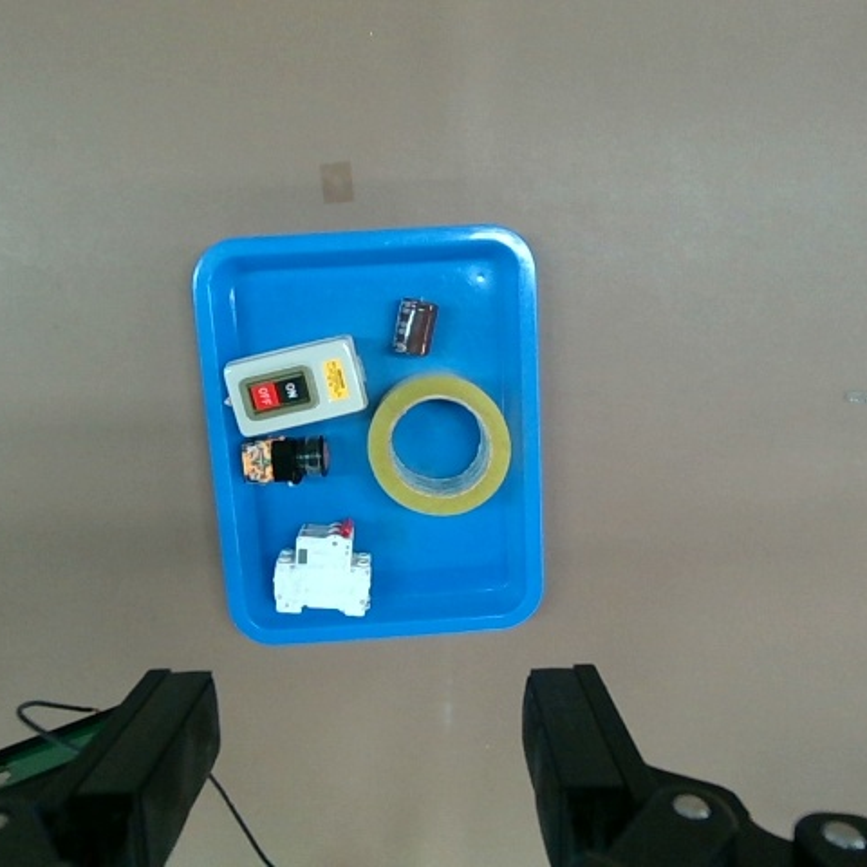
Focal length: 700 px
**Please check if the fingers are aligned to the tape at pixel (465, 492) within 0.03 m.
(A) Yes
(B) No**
(B)

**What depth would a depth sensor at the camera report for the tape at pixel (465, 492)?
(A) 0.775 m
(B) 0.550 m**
(B)

